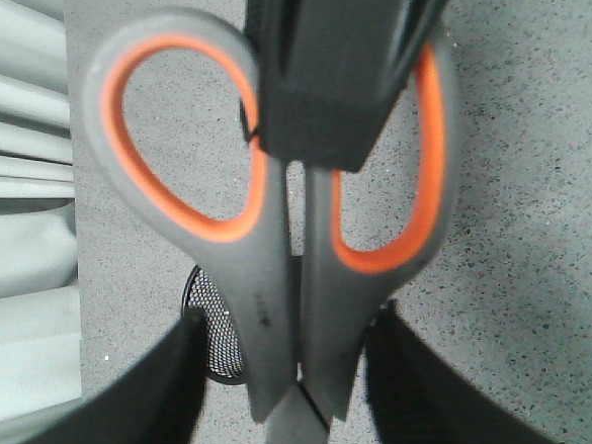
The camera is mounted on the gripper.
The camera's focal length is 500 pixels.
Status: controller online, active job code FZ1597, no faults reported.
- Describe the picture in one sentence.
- A close-up view shows grey and orange scissors in front of a black gripper, above a speckled grey surface with a round black mesh object and some pale, shiny material on the left.
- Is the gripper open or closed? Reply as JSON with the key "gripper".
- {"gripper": "closed"}
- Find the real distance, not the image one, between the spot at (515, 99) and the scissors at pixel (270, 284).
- 28.9 cm
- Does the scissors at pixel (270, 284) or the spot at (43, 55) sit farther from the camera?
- the spot at (43, 55)
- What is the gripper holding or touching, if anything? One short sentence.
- It is holding a pair of scissors.
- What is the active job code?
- FZ1597
